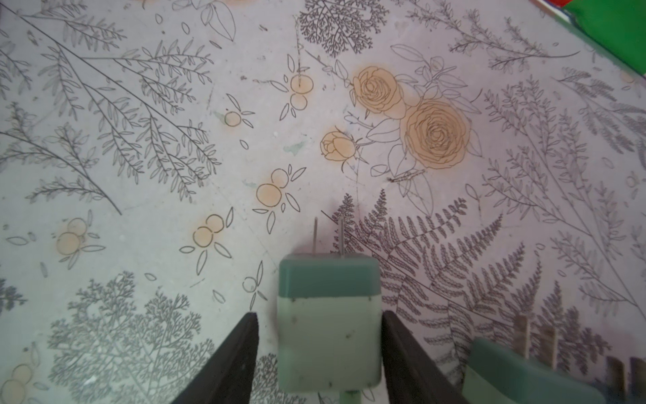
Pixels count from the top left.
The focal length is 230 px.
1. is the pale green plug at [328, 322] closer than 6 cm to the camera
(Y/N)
N
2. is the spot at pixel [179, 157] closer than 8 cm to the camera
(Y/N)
N
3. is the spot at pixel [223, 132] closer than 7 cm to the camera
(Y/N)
N
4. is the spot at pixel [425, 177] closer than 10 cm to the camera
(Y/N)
N
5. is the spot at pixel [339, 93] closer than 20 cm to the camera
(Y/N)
Y
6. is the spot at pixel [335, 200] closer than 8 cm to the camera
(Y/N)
N
